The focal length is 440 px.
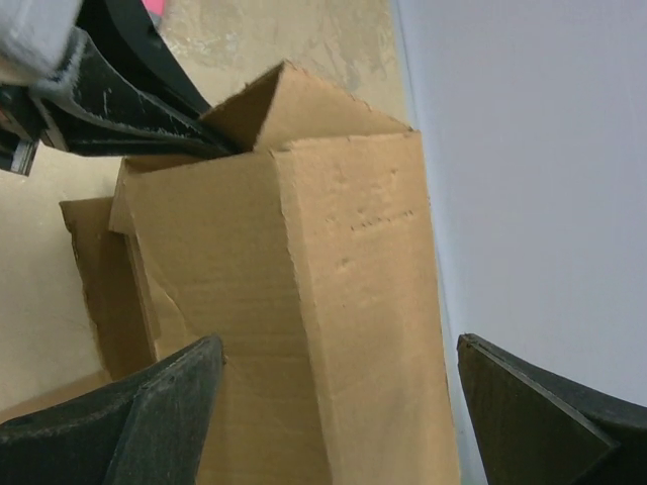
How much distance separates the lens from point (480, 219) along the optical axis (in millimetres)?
532

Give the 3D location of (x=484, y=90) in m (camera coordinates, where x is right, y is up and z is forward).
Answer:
(0.190, 0.179, 0.507)

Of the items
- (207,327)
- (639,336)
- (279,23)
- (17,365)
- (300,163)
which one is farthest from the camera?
(279,23)

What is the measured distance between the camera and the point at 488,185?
518 mm

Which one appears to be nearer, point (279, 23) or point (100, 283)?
point (100, 283)

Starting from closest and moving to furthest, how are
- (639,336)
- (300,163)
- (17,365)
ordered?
(300,163) < (17,365) < (639,336)

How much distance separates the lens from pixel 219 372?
14.0cm

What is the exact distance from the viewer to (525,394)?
0.089 metres

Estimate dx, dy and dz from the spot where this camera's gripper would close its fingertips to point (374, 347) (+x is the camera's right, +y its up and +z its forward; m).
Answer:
(0.013, -0.009, 0.009)

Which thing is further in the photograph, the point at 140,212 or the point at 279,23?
the point at 279,23

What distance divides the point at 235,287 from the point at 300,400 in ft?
0.137

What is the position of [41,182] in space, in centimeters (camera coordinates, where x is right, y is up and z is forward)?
(-21.2, 4.5, 34.0)

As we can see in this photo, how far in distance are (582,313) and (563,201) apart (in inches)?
4.74

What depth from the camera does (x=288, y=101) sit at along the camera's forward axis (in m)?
0.140

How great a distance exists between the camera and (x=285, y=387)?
140 mm

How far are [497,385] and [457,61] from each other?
1.685 feet

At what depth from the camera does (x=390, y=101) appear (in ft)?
1.791

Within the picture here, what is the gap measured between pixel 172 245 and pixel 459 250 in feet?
1.546

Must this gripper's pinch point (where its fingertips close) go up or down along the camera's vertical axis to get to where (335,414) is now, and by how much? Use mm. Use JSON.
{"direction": "down", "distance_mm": 27}

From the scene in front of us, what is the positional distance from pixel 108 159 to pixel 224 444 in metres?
0.290

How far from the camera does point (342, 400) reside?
14.2 cm

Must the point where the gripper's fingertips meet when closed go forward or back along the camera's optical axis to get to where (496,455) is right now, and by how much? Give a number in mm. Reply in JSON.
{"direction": "back", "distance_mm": 42}

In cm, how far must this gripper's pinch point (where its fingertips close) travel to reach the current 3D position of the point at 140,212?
7.9

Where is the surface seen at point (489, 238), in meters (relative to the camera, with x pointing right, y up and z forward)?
(0.203, 0.004, 0.525)

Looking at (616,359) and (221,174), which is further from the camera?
(616,359)

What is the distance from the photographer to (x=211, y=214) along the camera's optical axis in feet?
0.468

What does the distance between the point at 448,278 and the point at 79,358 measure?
42.9cm
